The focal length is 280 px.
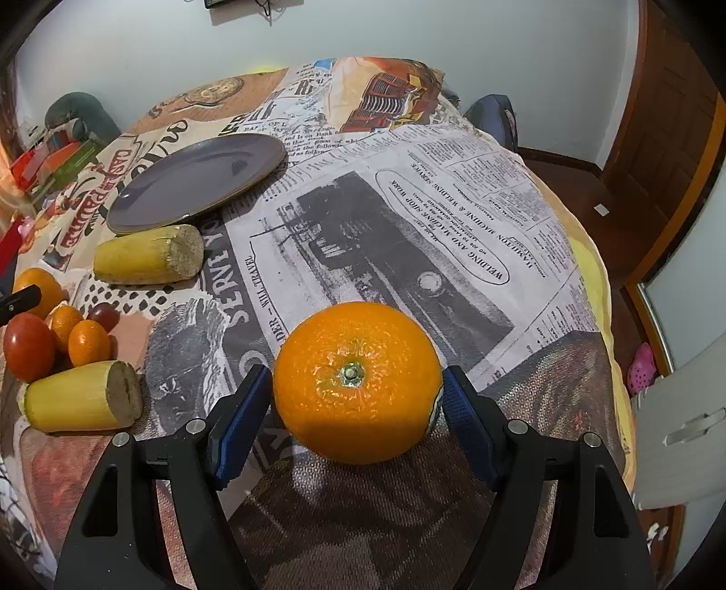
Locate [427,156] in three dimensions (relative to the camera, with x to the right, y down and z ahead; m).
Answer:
(0.066, -0.131, 0.225)

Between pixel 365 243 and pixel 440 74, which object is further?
pixel 440 74

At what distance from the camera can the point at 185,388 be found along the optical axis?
0.121 m

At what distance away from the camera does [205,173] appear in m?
0.246

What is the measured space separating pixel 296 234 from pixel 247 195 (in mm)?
72

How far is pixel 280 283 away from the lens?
15.7cm

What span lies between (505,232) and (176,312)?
8.76 inches

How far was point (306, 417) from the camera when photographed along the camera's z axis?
0.085 metres

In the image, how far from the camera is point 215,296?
0.502 ft

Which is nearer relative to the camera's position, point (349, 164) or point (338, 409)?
point (338, 409)

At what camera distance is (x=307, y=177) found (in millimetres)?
215

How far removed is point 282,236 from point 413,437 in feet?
0.486

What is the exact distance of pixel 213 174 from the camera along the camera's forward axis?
24.3 cm

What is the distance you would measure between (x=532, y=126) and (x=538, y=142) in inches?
5.07

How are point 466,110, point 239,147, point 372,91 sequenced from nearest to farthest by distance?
point 239,147 → point 372,91 → point 466,110

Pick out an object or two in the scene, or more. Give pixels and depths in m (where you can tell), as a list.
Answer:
- empty purple plate (195, 182): 0.237 m
- grape (103, 316)
- wooden door (672, 132)

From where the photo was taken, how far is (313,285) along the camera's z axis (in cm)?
15.5

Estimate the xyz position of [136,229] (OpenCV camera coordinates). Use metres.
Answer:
(-0.168, -0.055, 0.164)
